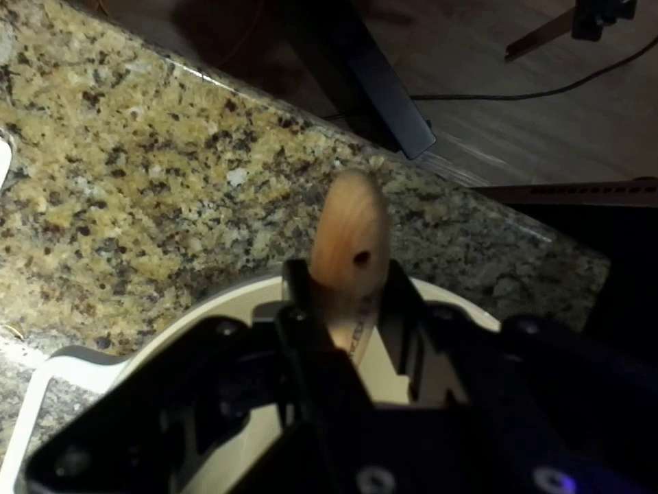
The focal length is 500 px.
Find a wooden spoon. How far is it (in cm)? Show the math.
Position in the image: (350, 244)
Endpoints: (311, 257), (386, 274)
Span in pixels = sqrt((386 - 311)^2 + (274 - 257)^2) = 77 px
True span ≈ 2.3 cm
Depth = focal length * true span / span in pixels = 500 * 2.3 / 77 = 14.9 cm
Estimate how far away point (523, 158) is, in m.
1.215
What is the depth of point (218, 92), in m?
0.317
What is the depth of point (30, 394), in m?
0.223
